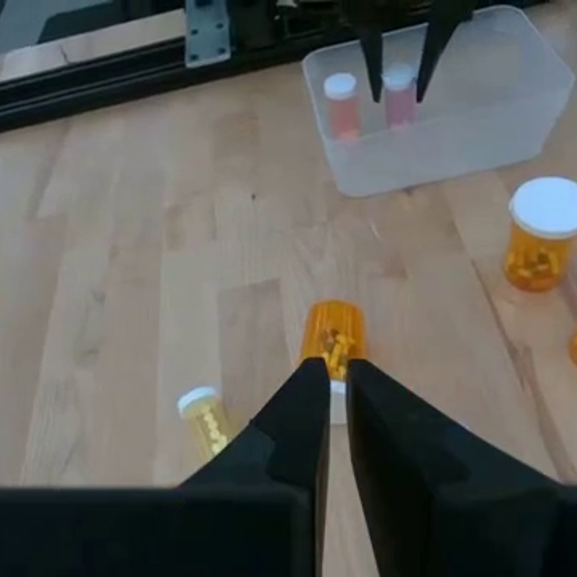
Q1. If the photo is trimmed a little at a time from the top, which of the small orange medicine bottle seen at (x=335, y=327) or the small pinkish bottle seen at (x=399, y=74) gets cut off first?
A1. the small pinkish bottle

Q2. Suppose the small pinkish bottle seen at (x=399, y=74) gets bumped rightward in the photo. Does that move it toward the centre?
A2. no

